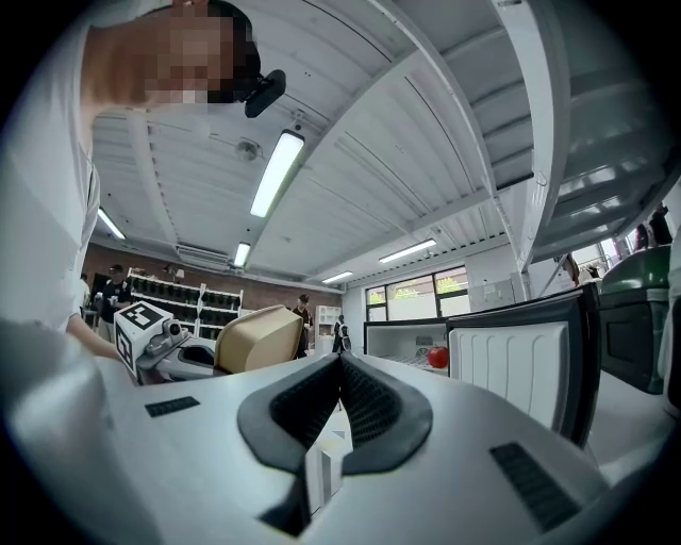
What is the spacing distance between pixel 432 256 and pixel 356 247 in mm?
2015

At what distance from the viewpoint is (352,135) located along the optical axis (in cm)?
126.1

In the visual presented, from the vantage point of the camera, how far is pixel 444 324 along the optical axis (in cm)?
46.7

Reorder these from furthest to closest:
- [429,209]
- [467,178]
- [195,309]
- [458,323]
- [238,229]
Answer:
[195,309], [238,229], [429,209], [467,178], [458,323]

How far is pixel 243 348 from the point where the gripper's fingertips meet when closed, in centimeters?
12.1

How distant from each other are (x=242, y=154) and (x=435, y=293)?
4362mm

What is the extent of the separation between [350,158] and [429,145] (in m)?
0.837

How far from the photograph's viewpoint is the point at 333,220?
2.599 meters

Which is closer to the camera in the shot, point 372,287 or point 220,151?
point 220,151

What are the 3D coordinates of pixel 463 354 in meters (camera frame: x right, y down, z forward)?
(0.302, 0.206, 0.317)

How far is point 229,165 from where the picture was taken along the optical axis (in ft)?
4.734

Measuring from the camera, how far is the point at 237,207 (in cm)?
211.4

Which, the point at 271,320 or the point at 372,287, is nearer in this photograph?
the point at 271,320

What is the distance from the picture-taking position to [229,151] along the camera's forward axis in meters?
1.280

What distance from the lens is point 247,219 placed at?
95.24 inches

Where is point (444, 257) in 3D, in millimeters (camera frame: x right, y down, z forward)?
(2533, -366, 3575)

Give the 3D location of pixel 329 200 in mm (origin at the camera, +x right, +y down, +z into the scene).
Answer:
(-172, -1001, 2145)

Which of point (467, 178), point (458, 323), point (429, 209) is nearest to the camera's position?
point (458, 323)

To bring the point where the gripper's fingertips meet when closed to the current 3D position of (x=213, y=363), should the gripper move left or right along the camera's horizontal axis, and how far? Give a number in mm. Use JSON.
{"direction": "left", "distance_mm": 172}

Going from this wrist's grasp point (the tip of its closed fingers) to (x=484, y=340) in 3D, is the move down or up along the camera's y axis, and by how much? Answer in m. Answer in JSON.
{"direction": "down", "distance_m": 0.084}

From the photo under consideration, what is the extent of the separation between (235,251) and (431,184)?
13.532 ft

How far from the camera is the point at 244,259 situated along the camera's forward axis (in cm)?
306.0

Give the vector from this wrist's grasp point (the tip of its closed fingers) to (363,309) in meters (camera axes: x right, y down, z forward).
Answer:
(0.672, 1.088, 4.703)

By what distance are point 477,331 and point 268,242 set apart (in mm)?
3523

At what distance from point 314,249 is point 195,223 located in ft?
8.179

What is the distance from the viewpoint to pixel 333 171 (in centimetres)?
168.2

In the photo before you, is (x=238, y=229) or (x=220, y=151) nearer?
(x=220, y=151)
